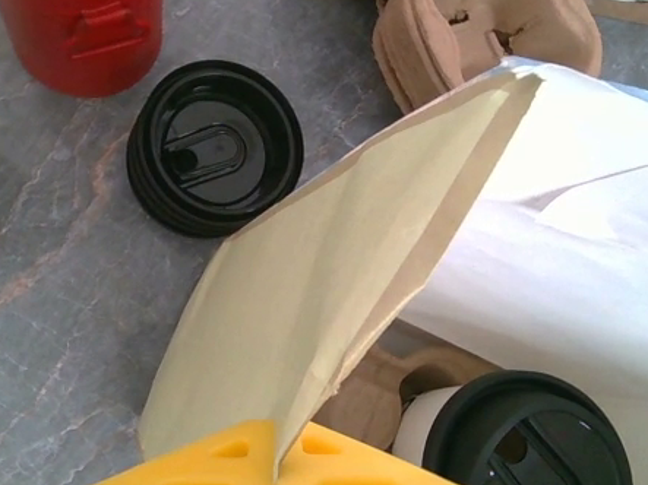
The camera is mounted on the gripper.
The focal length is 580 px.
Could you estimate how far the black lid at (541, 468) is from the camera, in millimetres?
About 238 mm.
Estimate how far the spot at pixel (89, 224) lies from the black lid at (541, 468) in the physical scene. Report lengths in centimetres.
Somewhere around 26.0 cm.
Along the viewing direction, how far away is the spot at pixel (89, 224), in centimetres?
Around 32.6 cm.
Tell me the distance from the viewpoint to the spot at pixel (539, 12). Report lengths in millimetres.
It's 343 mm away.
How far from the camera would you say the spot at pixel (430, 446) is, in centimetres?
Approximately 24.1 cm.
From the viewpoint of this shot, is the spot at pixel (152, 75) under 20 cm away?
No
